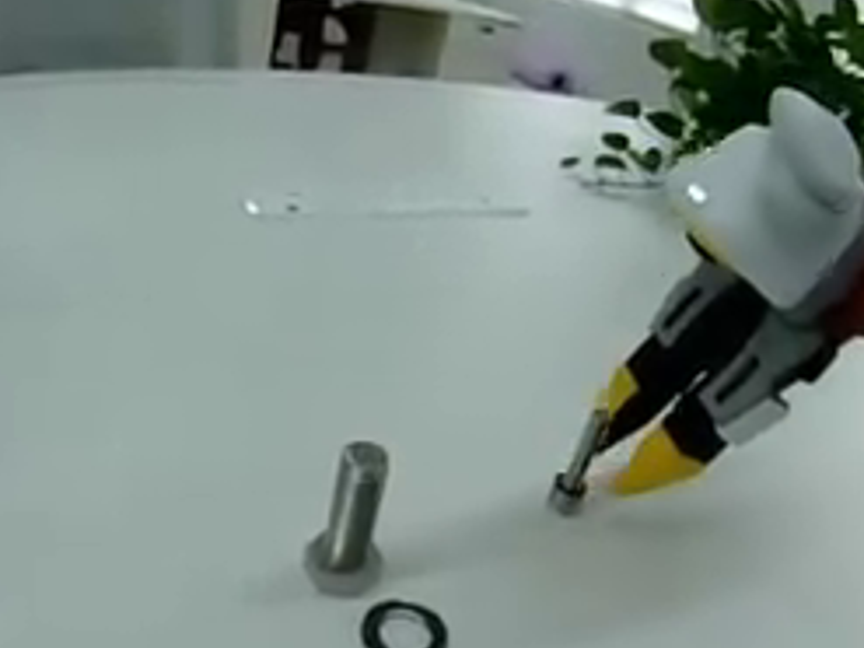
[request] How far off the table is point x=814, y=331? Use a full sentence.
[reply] Measured up from the table, point x=814, y=331 is at 146 mm.
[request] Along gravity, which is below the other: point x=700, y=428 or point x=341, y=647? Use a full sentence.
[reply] Of point x=700, y=428 and point x=341, y=647, point x=341, y=647 is lower.
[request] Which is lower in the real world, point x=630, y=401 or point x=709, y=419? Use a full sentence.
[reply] The one that's lower is point x=630, y=401.
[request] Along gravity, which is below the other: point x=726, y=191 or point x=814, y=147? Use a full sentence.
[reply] Of point x=726, y=191 and point x=814, y=147, point x=726, y=191 is lower.
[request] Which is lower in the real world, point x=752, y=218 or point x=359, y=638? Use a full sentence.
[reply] The one that's lower is point x=359, y=638.
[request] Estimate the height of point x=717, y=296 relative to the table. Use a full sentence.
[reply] Point x=717, y=296 is 128 mm above the table.
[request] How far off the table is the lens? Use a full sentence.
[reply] The lens's height over the table is 249 mm.
